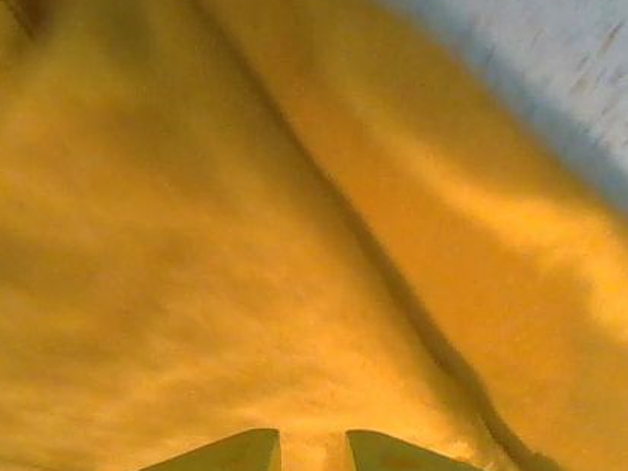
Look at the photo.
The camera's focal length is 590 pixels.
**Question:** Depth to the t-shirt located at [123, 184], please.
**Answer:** 136 mm

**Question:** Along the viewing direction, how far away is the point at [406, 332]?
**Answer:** 169 mm

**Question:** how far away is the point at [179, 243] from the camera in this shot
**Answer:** 145 mm

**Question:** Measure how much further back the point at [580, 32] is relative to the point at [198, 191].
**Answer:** 27 mm

